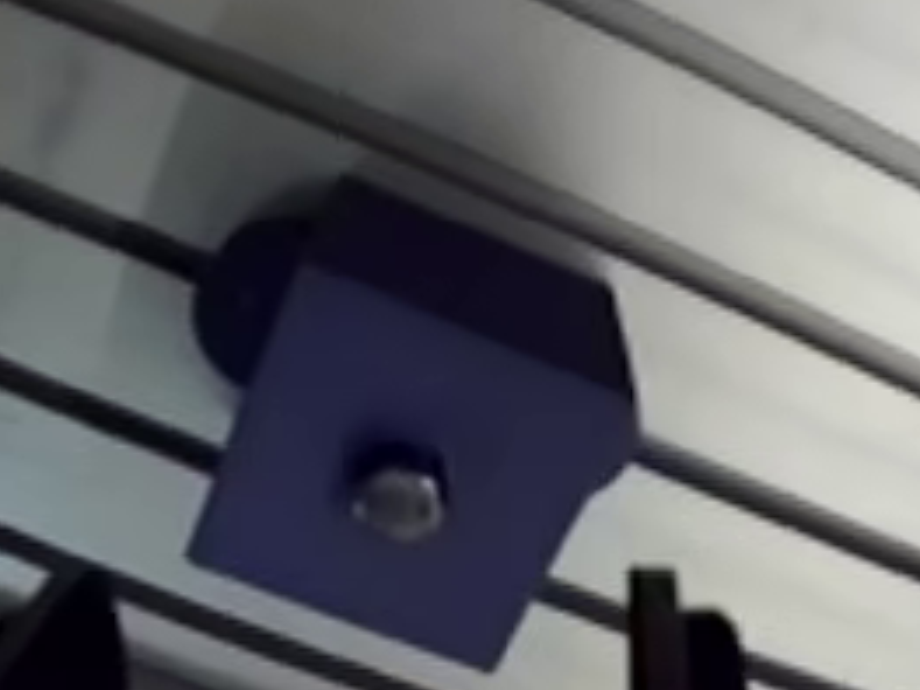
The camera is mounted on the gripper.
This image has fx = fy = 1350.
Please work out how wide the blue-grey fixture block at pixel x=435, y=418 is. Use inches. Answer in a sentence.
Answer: That'd be about 2.9 in.
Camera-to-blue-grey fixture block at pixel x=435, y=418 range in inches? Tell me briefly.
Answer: Approximately 10.8 in.
